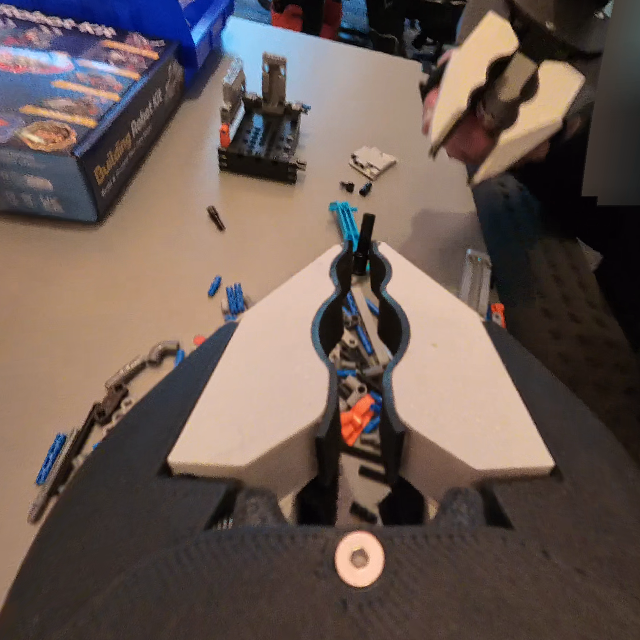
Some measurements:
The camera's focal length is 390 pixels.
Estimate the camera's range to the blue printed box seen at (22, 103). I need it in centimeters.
It's 30.1 centimeters away.

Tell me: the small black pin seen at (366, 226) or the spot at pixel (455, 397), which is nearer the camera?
The spot at pixel (455, 397), I think.

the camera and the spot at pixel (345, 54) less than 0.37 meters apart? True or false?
false

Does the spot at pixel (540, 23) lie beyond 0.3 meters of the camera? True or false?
false

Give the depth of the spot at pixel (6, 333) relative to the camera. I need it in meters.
0.266 meters, roughly.

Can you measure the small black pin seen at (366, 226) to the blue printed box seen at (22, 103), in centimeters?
That's roughly 30.7 centimeters.

